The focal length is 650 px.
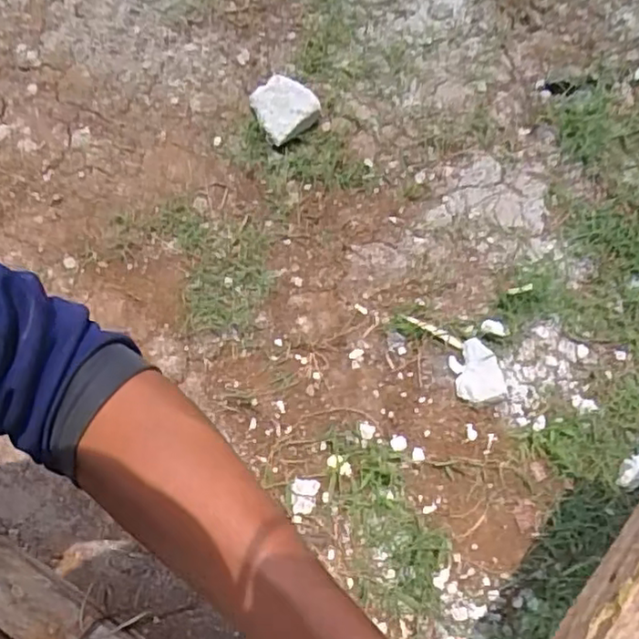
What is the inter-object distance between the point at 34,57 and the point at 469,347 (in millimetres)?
640

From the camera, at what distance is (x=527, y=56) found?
0.911 meters

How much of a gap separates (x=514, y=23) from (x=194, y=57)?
0.423m

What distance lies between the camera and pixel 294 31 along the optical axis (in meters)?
0.915

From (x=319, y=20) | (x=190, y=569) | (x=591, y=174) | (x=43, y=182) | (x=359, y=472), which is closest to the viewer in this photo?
(x=190, y=569)

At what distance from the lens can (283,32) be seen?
910 mm

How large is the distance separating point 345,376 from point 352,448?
0.080m

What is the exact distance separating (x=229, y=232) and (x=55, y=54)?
0.326 m

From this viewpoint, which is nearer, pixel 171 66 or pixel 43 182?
pixel 43 182

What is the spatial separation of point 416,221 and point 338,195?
0.328ft

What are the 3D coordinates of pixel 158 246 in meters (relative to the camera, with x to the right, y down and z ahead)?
(-0.193, -0.079, 0.771)

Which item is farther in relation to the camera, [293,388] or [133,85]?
[133,85]

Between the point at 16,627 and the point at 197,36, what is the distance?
0.757m

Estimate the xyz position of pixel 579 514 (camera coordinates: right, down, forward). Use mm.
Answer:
(268, 209, 685)

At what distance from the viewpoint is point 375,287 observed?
776 millimetres

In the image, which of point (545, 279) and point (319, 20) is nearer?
point (545, 279)

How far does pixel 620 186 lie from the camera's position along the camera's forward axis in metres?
0.837

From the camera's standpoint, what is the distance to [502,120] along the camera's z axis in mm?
873

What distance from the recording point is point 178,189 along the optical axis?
0.808 meters

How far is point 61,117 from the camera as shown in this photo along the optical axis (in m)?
0.812

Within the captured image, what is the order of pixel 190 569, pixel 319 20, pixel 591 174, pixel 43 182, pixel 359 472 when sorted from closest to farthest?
pixel 190 569 → pixel 359 472 → pixel 43 182 → pixel 591 174 → pixel 319 20

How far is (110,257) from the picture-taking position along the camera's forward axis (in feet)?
2.467

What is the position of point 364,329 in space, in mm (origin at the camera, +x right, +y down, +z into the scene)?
(45, 17, 739)
